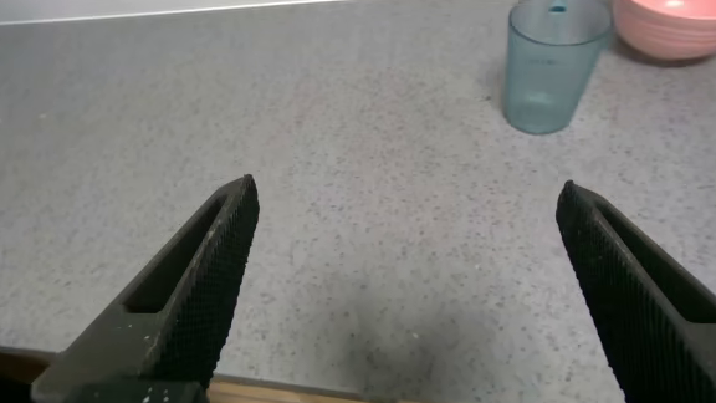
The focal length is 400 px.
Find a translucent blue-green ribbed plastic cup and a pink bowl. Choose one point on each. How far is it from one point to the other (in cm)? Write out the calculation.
Translucent blue-green ribbed plastic cup: at (559, 19), depth ≈ 38.1 cm
Pink bowl: at (681, 23), depth ≈ 38.2 cm
Gap in the image plane ≈ 11.8 cm
Depth gap = 38.2 - 38.1 = 0.1 cm
Straight-line distance = sqrt(gap in the image plane^2 + depth gap^2) = sqrt(11.8^2 + 0.1^2) = 11.8 cm
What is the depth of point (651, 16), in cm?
39.7
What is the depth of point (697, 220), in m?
0.33
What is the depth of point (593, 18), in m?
0.36
